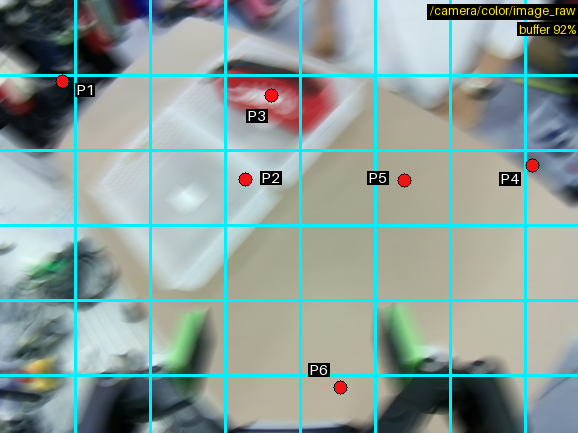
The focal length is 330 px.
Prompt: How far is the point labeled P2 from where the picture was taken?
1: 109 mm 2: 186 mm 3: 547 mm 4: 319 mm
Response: 3

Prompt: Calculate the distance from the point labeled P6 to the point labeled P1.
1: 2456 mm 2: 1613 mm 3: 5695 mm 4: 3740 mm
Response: 4

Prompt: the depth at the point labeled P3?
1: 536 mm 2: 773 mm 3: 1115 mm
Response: 1

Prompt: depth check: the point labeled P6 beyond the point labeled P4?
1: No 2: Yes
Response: 1

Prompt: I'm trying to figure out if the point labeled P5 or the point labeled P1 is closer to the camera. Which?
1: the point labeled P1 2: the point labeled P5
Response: 2

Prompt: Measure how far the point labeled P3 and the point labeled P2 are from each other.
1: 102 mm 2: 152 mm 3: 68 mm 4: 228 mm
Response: 2

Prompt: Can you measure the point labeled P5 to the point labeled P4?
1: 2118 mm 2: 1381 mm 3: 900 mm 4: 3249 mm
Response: 2

